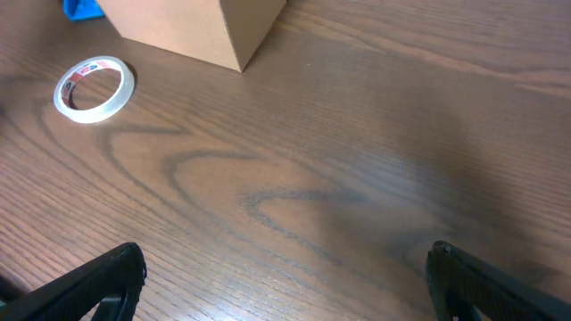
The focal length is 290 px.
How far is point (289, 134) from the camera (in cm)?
30.6
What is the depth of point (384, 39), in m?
0.350
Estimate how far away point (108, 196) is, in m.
0.294
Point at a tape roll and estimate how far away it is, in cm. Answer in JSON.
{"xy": [87, 116], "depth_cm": 33.1}
